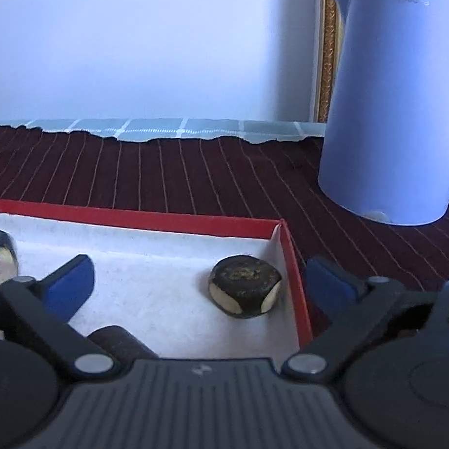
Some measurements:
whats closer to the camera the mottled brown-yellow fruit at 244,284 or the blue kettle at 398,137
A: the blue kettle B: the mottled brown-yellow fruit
B
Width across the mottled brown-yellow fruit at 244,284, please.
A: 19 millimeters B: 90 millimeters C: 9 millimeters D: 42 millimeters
D
